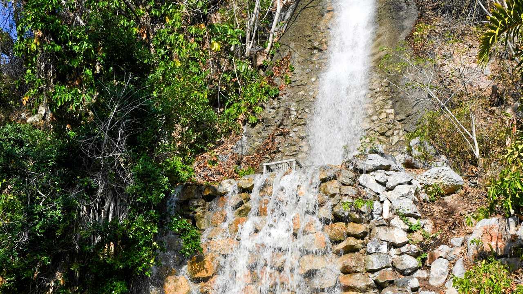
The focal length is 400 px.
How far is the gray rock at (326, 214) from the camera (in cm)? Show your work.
Edge pixels: (325, 204), (325, 221)
Actual span ≈ 27.5 cm
Span in pixels = 221 - 204 = 17 px
Distance = focal length · actual span / span in pixels = 400 · 27.5 / 17 = 647.1 cm
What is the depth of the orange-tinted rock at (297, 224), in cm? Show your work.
Edge pixels: (296, 213), (296, 233)
Actual span ≈ 34.0 cm
Span in pixels = 233 - 213 = 20 px
Distance = focal length · actual span / span in pixels = 400 · 34.0 / 20 = 680.0 cm
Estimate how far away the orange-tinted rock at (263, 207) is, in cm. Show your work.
Edge pixels: (264, 198), (262, 215)
Actual span ≈ 32.0 cm
Span in pixels = √((264 - 262)² + (215 - 198)²) = 17 px
Distance = focal length · actual span / span in pixels = 400 · 32.0 / 17 = 752.9 cm
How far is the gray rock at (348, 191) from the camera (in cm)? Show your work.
Edge pixels: (340, 189), (357, 192)
Actual span ≈ 29.5 cm
Span in pixels = √((357 - 340)² + (192 - 189)²) = 17 px
Distance = focal length · actual span / span in pixels = 400 · 29.5 / 17 = 694.1 cm
